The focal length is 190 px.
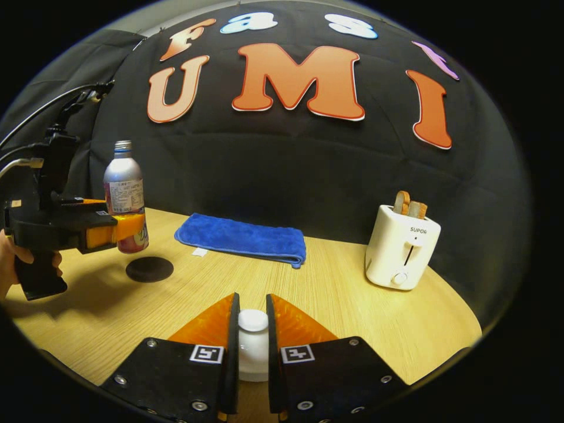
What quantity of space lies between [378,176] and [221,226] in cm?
49.5

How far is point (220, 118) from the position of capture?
51.2 cm

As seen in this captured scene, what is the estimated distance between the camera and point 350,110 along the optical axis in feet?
1.420

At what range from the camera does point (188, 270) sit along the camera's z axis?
12.49 inches

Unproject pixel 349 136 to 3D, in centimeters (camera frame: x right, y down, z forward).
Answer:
(19.8, -23.8, 46.7)

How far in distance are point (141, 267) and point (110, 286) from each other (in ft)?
0.300

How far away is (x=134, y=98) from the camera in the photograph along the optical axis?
49.7cm

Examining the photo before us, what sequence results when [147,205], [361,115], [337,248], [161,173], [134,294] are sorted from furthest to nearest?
[147,205], [161,173], [337,248], [361,115], [134,294]

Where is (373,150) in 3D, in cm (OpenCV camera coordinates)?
(26.9, -19.6, 46.6)

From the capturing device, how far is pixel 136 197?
0.199m

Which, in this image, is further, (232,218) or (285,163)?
(232,218)

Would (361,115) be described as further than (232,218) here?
No

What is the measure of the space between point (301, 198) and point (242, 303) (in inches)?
15.41

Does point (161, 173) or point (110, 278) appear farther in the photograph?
point (161, 173)

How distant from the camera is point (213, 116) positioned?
51.0 cm

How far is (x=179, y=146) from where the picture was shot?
0.562 m

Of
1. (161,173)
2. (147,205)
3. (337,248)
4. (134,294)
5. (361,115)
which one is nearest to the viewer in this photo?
(134,294)

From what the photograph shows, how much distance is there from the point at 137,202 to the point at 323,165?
18.44 inches

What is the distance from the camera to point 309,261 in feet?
1.460

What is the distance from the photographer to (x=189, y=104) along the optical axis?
19.57 inches

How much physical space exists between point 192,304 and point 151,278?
0.353ft

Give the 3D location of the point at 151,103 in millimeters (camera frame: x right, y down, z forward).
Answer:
(-507, -522, 506)

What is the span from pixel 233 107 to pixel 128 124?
0.546m
